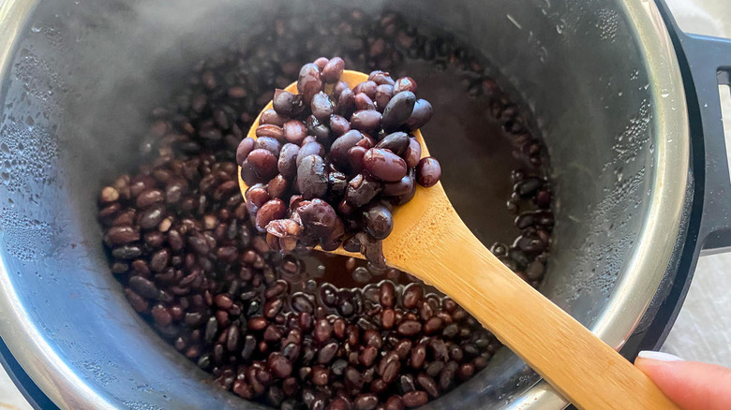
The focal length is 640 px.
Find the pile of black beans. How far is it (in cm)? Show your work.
Location: (335, 160)
Edges: (264, 231), (414, 81)
Size in pixels = √((414 − 264)² + (231 − 81)²) = 212 px
Physical size ≈ 6.5 cm
Distance from the camera = focal length × physical size ÷ size in pixels = 640 × 6.5 ÷ 212 = 19.6 cm
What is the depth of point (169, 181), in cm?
25.1
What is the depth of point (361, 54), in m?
0.272
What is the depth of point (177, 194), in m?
0.246
